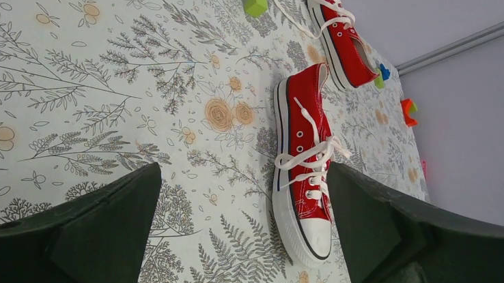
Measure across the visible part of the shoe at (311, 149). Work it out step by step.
True span ~ 25.1 cm
Edges: (309, 266), (313, 65)
Apparent span = sqrt((313 - 309)**2 + (266 - 65)**2) = 201 px
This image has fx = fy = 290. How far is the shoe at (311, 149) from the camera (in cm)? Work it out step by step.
Distance = focal length * true span / apparent span = 290 * 25.1 / 201 = 36.2 cm
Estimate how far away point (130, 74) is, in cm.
26.8
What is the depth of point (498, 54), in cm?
77.1
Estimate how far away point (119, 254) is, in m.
0.101
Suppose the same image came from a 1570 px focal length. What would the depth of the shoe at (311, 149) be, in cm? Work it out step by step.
Distance = focal length * true span / apparent span = 1570 * 25.1 / 201 = 196.1 cm
